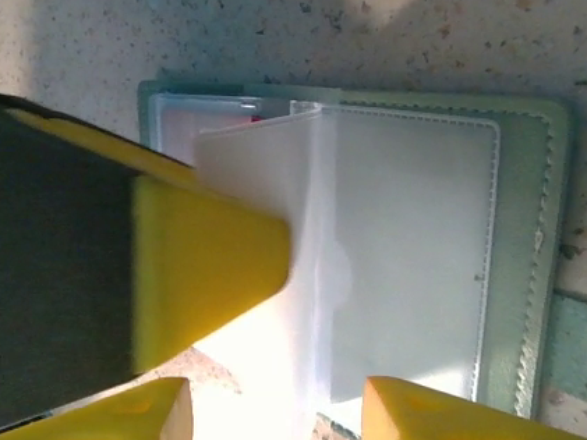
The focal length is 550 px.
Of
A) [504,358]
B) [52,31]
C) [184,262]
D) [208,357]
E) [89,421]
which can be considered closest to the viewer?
[89,421]

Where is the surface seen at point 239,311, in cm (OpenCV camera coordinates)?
(-1.1, 1.8, 10.6)

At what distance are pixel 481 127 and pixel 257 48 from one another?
7.8 centimetres

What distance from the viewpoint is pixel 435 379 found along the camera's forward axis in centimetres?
13.9

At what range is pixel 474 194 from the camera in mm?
127

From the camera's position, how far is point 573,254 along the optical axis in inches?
4.55

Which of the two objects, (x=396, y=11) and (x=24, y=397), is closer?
(x=24, y=397)

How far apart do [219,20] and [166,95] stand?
3.5 centimetres

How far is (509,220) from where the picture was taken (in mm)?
124

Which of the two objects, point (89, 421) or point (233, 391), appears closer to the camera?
point (89, 421)

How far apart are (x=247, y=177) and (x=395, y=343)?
61 mm

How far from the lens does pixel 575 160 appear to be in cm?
11.2

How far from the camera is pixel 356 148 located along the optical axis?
0.143 m

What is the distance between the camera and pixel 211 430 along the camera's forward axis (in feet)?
0.773

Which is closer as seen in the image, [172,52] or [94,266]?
[94,266]

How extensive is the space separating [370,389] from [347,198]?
0.068 metres

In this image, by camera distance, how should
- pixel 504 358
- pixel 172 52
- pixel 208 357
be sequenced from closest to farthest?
pixel 504 358 < pixel 172 52 < pixel 208 357

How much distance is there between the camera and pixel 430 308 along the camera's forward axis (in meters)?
0.136

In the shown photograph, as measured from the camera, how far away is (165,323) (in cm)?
9.3

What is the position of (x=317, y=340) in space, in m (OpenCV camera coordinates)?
(0.007, 0.037, 0.168)

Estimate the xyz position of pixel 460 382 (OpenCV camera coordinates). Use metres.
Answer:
(0.041, 0.039, 0.136)

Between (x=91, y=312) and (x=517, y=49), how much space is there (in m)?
0.099

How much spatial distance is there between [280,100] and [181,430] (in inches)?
3.94
